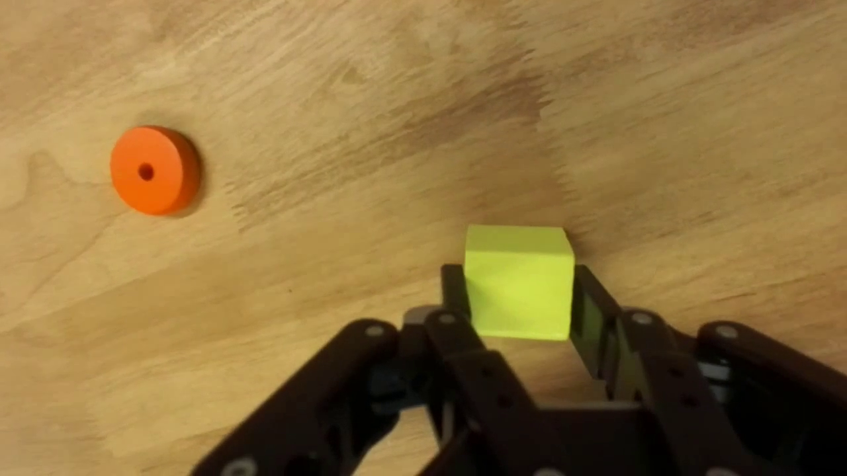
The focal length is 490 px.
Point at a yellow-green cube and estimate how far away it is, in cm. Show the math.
Location: (519, 256)
Edges: (465, 278), (572, 284)
Span in the image = sqrt((572 - 465)^2 + (284 - 278)^2) = 107 px
Actual span: about 3.4 cm
Depth = focal length * actual span / span in the image = 490 * 3.4 / 107 = 15.6 cm
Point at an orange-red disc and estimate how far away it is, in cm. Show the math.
Location: (154, 166)
Edges: (110, 170), (199, 170)
Span in the image = 199 - 110 = 89 px
Actual span: about 3.7 cm
Depth = focal length * actual span / span in the image = 490 * 3.7 / 89 = 20.4 cm
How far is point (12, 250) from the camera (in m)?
0.233
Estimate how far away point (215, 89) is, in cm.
19.9
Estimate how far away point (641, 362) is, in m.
0.100
